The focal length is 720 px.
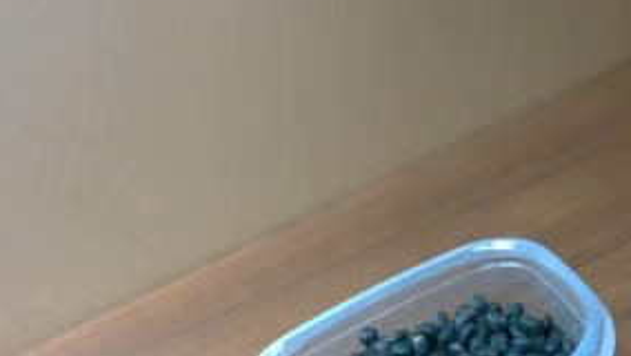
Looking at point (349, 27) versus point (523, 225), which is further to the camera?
point (349, 27)

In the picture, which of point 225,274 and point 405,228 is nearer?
point 405,228

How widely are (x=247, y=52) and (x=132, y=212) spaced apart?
0.167 m

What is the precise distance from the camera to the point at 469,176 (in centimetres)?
57.6

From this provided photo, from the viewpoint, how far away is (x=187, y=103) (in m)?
0.605

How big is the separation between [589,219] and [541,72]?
21.9cm

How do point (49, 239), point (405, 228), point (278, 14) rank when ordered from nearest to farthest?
point (405, 228), point (278, 14), point (49, 239)

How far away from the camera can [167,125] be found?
0.610 meters

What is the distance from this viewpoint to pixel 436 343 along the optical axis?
0.322m

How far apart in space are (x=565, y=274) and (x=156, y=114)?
398mm

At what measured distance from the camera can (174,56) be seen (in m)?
0.591

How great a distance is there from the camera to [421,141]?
64.1cm

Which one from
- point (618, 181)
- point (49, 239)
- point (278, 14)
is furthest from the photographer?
point (49, 239)

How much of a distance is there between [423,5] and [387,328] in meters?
0.340

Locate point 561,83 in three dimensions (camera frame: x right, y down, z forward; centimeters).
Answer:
(22.6, -8.7, 63.9)

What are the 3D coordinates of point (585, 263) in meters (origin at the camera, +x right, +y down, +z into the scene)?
(0.161, 0.051, 0.413)

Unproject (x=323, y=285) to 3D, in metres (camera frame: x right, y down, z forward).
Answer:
(0.007, 0.078, 0.529)

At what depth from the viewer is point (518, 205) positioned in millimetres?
505

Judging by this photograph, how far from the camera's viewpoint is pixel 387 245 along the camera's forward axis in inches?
21.12

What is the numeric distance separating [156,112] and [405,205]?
21.5 cm

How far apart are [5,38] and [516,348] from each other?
0.452m

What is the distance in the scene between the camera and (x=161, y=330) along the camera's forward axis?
0.577 meters

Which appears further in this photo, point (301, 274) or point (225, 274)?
point (225, 274)
